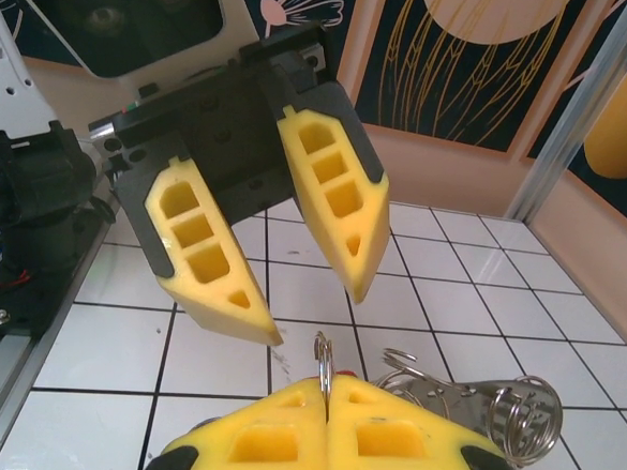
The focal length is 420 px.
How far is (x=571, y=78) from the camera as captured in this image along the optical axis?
72.2 centimetres

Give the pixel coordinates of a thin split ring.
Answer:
[323, 357]

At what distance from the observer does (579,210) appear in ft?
2.423

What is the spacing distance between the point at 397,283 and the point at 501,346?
15.0cm

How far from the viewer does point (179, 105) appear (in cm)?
14.8

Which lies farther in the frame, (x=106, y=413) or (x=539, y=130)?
(x=539, y=130)

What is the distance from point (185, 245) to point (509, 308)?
1.814 feet

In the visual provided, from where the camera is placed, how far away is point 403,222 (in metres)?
0.710

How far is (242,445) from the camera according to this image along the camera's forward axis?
0.069 m

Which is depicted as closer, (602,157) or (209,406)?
(209,406)

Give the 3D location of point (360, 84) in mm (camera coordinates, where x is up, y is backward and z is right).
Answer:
(246, -694, 77)

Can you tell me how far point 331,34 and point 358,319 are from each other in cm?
43.2

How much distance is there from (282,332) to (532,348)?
319 mm

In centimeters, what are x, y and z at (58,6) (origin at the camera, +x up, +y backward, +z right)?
(5.6, -10.6, -6.3)

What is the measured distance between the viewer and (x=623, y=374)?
0.521 metres

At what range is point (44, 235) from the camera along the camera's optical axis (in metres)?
0.404

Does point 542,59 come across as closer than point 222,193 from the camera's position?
No

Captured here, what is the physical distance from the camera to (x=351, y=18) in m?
0.638
